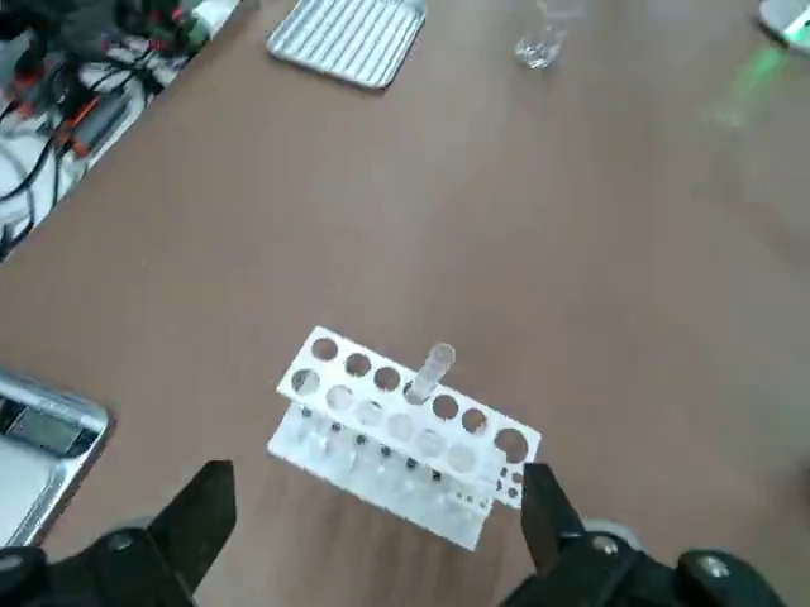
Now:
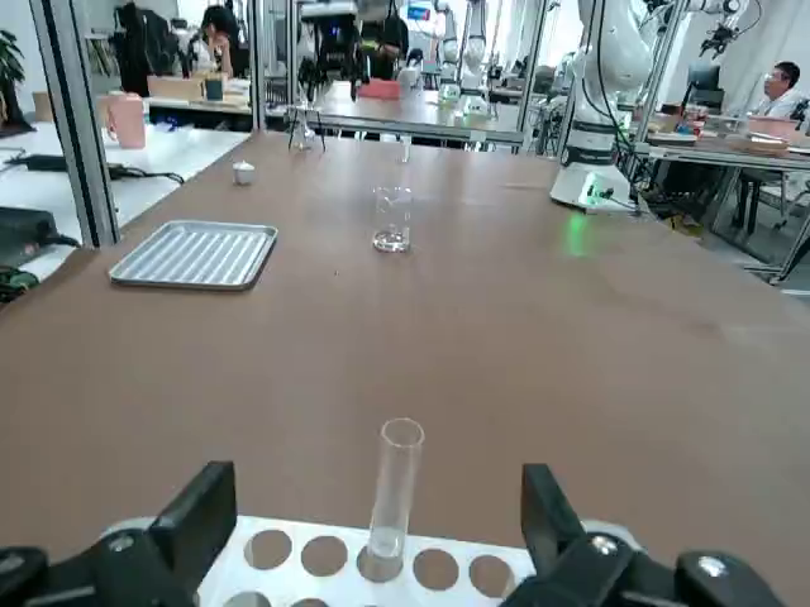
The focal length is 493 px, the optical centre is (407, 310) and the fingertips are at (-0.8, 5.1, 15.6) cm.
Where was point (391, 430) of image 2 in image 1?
[436, 351]
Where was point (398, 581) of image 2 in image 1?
[423, 406]
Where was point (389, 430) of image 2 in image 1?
[435, 350]
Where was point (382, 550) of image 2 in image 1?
[419, 389]
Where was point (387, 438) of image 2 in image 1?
[433, 354]
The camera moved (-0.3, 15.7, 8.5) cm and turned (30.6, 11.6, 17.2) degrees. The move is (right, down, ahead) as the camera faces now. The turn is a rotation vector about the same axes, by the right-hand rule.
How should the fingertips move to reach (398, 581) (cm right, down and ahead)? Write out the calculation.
Same point in image 1: (423, 406)
Lens distortion: small
With the camera's turn undone = (423, 406) rotated by (-30.6, -11.6, -17.2) degrees = (396, 751)
Parallax in y = 751 - 581 = 170 px
Pixels from centre = 751 - 310 = 441 px
Depth = (focal length · move down - pixels from centre · move ahead) / parallax = (493 · 15.7 - 441 · 8.5) / 170 = (7740.1 - 3748.5) / 170 = 3991.6 / 170 = 23.5 cm
Right of the camera ≈ -0.4 cm
Down from the camera ≈ 13.1 cm
From the fingertips = (right, down, depth) - fingertips = (-0.4, 13.1, 23.5) - (-0.8, 5.1, 15.6) = (0.4, 8.0, 7.9) cm
Would closing now pinch that exact spot? no
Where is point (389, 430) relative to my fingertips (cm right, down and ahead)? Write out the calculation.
Same point in image 1: (435, 350)
Lens distortion: small
With the camera's turn undone = (435, 350) rotated by (-30.6, -11.6, -17.2) degrees = (388, 659)
Parallax in y = 659 - 430 = 229 px
Pixels from centre = 659 - 310 = 349 px
Depth = (focal length · move down - pixels from centre · move ahead) / parallax = (493 · 15.7 - 349 · 8.5) / 229 = (7740.1 - 2966.5) / 229 = 4773.6 / 229 = 20.8 cm
Right of the camera = (x - centre x) · depth / focal length = (389 - 407) · 20.8 / 493 = -0.8 cm
Down from the camera = (y - centre y) · depth / focal length = (430 - 310) · 20.8 / 493 = 5.1 cm
From the fingertips = (right, down, depth) - fingertips = (-0.8, 5.1, 20.8) - (-0.8, 5.1, 15.6) = (0.0, 0.0, 5.2) cm
Would closing now pinch that exact spot? no
